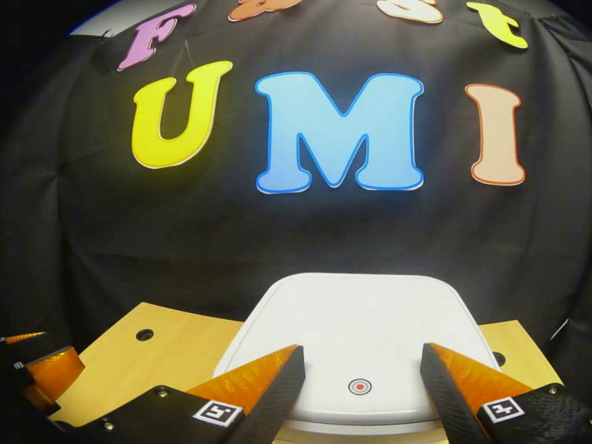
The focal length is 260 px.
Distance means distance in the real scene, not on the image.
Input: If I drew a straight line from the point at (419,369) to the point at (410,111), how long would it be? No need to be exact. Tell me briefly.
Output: Straight line: 49 centimetres.
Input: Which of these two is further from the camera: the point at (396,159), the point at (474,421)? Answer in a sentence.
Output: It's the point at (396,159).
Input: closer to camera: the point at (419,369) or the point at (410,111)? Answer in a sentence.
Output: The point at (419,369) is closer to the camera.
